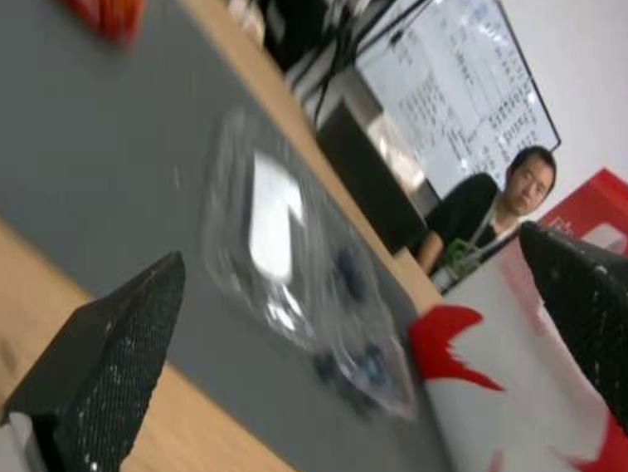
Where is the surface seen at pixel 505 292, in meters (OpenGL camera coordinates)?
(0.229, -0.050, -0.483)

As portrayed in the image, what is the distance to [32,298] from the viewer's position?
0.519 ft

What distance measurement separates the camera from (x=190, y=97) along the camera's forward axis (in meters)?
0.369

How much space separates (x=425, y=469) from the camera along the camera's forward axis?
39.1 centimetres

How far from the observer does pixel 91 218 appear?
20.2 cm

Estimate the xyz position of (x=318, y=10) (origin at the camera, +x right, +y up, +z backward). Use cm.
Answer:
(3.2, 107.4, -251.5)

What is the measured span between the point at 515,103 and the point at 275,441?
299.8 cm

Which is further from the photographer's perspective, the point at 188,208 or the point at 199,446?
the point at 188,208

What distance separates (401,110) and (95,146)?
2700 mm

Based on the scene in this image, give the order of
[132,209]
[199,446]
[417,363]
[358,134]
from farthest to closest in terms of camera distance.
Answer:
[358,134], [417,363], [132,209], [199,446]

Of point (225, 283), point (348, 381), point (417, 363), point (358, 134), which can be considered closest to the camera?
point (225, 283)

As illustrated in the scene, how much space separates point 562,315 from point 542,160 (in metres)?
2.037

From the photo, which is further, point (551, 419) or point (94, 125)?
point (551, 419)

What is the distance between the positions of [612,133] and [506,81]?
0.826 metres

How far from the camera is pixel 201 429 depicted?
0.195 metres

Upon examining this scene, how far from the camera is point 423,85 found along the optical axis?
2683mm

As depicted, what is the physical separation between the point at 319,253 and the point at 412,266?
1.629 ft

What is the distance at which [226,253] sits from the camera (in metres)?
0.290

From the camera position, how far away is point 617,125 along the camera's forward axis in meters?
2.749

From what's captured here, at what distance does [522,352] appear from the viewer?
1.431 feet

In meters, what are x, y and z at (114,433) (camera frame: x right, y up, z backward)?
(-0.040, -0.030, -0.082)

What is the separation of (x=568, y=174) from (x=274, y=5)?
2.262m

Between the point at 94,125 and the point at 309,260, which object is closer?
the point at 94,125
